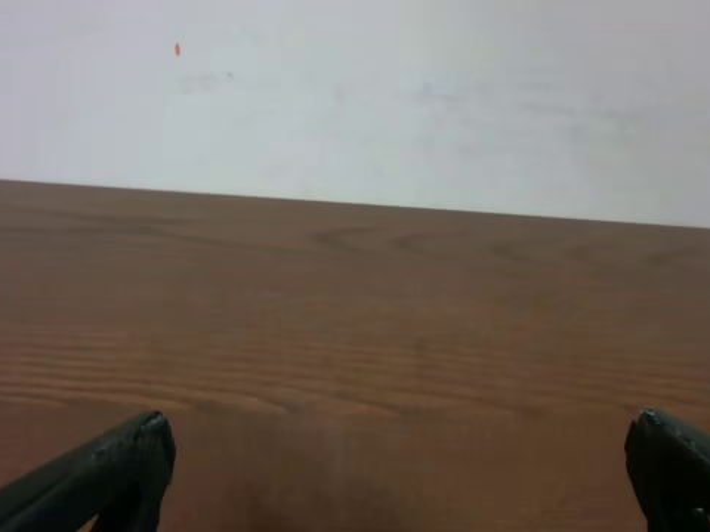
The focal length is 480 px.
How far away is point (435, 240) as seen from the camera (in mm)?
532

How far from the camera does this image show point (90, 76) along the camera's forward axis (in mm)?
537

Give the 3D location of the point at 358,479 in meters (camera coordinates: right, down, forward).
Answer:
(0.003, 0.123, 0.277)

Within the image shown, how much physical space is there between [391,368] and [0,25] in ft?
1.712

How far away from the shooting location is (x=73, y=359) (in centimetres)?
35.2

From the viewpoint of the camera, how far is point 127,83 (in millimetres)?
539

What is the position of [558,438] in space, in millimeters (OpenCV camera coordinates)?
(135, 114, 305)

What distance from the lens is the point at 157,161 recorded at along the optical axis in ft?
1.906

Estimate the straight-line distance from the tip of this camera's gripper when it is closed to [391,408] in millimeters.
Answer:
237

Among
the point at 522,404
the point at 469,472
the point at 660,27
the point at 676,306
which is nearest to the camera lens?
the point at 469,472

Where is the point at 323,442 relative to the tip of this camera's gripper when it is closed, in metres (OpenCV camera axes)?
(-0.028, 0.075, 0.204)

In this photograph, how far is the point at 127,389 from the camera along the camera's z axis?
33.0 cm

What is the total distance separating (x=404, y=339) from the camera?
386mm

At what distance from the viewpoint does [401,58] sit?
20.36 inches

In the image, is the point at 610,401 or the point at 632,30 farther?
the point at 632,30

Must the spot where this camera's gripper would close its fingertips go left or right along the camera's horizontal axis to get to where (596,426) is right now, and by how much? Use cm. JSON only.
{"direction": "right", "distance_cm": 15.8}

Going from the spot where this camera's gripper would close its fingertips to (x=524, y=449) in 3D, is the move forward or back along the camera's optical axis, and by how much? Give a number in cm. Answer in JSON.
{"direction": "forward", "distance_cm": 20.2}

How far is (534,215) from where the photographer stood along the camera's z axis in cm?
60.2

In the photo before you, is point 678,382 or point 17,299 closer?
point 678,382

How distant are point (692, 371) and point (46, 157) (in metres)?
0.697

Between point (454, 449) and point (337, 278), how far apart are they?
0.207 m

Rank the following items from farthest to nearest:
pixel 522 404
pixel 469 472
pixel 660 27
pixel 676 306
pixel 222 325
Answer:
pixel 660 27 → pixel 676 306 → pixel 222 325 → pixel 522 404 → pixel 469 472

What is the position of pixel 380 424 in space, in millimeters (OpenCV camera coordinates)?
(17, 103, 311)

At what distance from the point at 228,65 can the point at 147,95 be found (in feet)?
0.317

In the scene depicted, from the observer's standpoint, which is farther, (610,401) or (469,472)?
(610,401)

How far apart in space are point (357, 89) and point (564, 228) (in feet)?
0.991

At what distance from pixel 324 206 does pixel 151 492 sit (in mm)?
510
